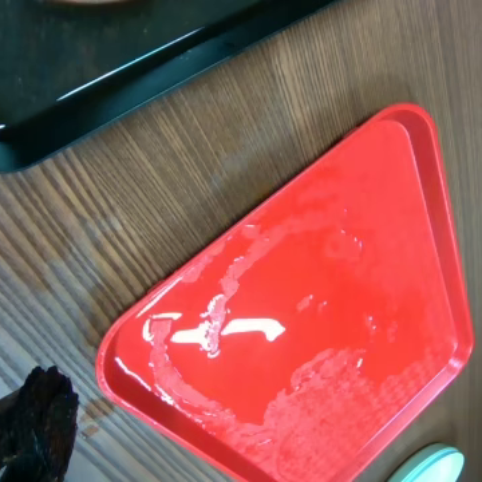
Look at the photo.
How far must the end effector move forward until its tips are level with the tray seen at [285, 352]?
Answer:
22.3 cm
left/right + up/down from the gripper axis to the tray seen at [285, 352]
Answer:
0.4 cm left and 17.7 cm down
